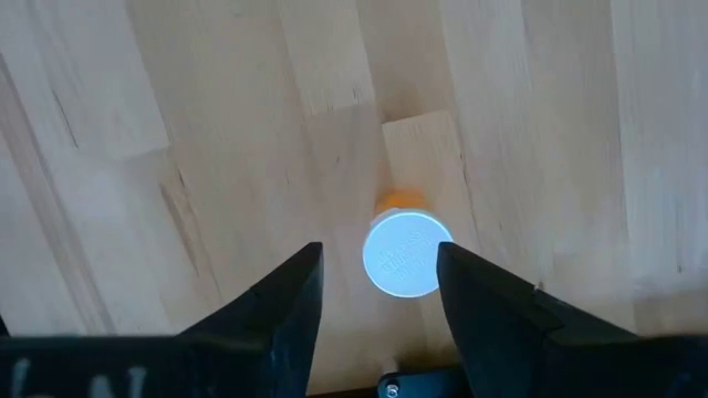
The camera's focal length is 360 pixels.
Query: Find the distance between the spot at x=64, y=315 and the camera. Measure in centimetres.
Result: Around 29.4 centimetres.
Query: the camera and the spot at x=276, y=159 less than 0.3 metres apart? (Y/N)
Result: Y.
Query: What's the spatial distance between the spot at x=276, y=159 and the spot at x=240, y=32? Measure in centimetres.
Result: Around 8.4 centimetres.
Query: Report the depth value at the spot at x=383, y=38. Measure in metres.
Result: Around 0.222 metres.
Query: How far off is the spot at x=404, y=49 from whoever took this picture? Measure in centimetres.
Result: Around 22.2 centimetres.
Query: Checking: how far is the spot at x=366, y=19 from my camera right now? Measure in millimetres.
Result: Around 220 millimetres.
